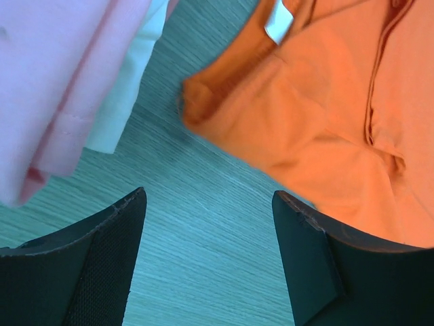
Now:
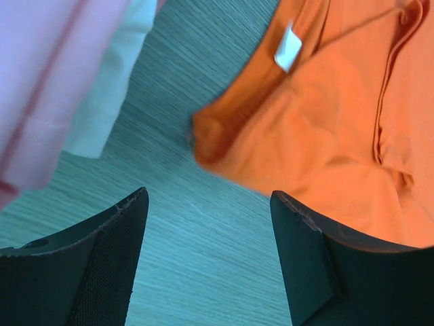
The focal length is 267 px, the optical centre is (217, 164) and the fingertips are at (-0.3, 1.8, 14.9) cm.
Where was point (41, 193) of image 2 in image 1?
[57, 188]
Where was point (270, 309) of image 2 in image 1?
[272, 304]
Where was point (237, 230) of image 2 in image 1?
[240, 226]
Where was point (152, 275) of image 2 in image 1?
[159, 268]
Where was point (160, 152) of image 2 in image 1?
[167, 150]
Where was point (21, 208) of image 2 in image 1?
[40, 203]
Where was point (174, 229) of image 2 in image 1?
[180, 224]
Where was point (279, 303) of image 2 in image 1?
[281, 299]
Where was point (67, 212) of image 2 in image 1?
[81, 206]
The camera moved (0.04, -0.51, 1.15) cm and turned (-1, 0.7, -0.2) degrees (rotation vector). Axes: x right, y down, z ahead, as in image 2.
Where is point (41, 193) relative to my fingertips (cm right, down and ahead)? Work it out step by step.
Match in image 1: (57, 188)
Lens distortion: small
Corrected for the turn = (57, 188) rotated by (1, -0.7, 0.2) degrees = (53, 183)
Disparity in x = 53 - 41 = 12 px
Pixels from centre = 53 - 217 = -164 px
Depth = (focal length * move right - pixels from centre * move ahead) / disparity = (267 * 0.04 - (-164) * 1.15) / 12 = (10.68 - (-188.6)) / 12 = 199.28 / 12 = 16.6 cm
Right of the camera: about -11.1 cm
Down from the camera: about 1.8 cm
Offset = (right, down, depth) - fingertips = (-11.1, 1.8, 16.6) - (-0.3, 1.8, 14.9) = (-10.8, 0.0, 1.7) cm
Between the fingers? no
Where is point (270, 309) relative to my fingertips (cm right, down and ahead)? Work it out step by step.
Match in image 1: (272, 304)
Lens distortion: small
Corrected for the turn = (272, 304) rotated by (1, -0.7, 0.2) degrees = (268, 298)
Disparity in y = 298 - 309 = -11 px
Pixels from centre = 298 - 164 = 134 px
Depth = (focal length * move down - pixels from centre * move ahead) / disparity = (267 * (-0.51) - 134 * 1.15) / (-11) = (-136.17 - 154.1) / (-11) = -290.27 / (-11) = 26.4 cm
Right of the camera: about 5.2 cm
Down from the camera: about 14.5 cm
Offset = (right, down, depth) - fingertips = (5.2, 14.5, 26.4) - (-0.3, 1.8, 14.9) = (5.5, 12.7, 11.5) cm
Between the fingers? no
